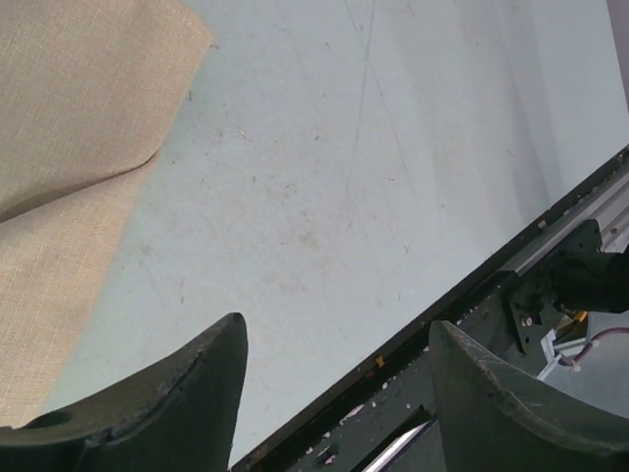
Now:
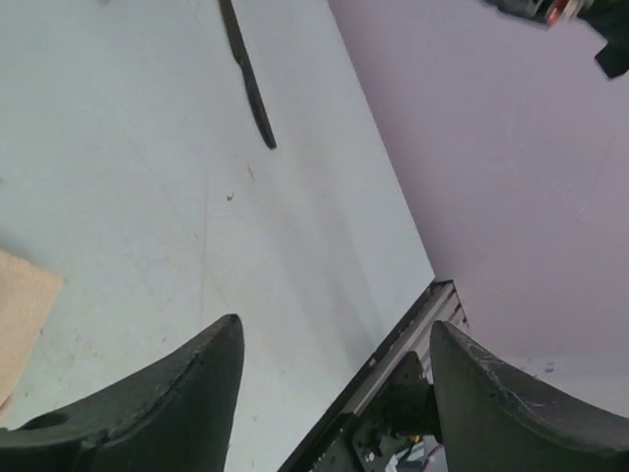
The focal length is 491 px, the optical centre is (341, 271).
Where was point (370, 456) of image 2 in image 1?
[528, 322]
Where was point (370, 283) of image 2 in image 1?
[555, 128]
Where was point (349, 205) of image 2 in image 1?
[543, 26]
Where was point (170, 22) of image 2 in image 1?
out of view
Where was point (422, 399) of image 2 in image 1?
[601, 269]
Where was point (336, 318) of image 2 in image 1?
[510, 160]
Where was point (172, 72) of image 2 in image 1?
out of view
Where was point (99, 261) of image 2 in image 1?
[253, 32]
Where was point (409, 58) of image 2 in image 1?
out of view
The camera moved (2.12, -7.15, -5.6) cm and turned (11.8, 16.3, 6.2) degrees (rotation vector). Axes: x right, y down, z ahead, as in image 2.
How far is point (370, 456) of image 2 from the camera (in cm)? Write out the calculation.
Match in image 1: (528, 322)
Lens distortion: small
With the camera's turn undone = (528, 322) rotated by (-11.8, -16.3, -6.2) degrees = (394, 409)
Parallax in y = 409 - 456 = -47 px
Pixels from centre = 409 - 271 = 138 px
Depth = (focal length · move down - pixels from centre · move ahead) / parallax = (491 · (-7.15) - 138 · (-5.6)) / (-47) = (-3510.65 - (-772.8)) / (-47) = -2737.85 / (-47) = 58.3 cm
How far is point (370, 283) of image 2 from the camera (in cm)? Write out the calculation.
Match in image 1: (555, 128)
Lens distortion: small
With the camera's turn undone = (555, 128) rotated by (-11.8, -16.3, -6.2) degrees = (389, 227)
Parallax in y = 227 - 283 = -56 px
Pixels from centre = 227 - 271 = -44 px
Depth = (focal length · move down - pixels from centre · move ahead) / parallax = (491 · (-7.15) - (-44) · (-5.6)) / (-56) = (-3510.65 - 246.4) / (-56) = -3757.05 / (-56) = 67.1 cm
